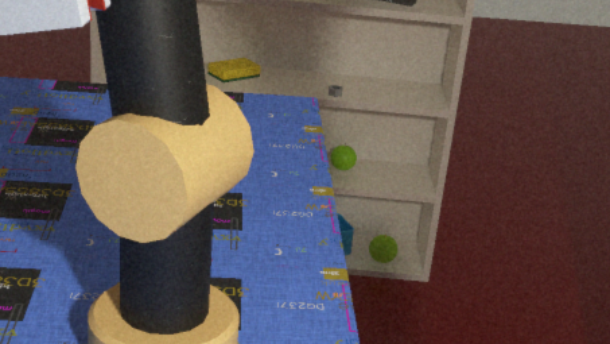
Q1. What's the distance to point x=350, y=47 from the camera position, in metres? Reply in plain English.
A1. It's about 2.464 meters away.

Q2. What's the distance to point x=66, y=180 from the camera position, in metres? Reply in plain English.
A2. It's about 0.937 meters away.

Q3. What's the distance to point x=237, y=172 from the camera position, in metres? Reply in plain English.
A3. It's about 0.648 meters away.

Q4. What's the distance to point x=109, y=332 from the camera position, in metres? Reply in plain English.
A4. It's about 0.655 meters away.

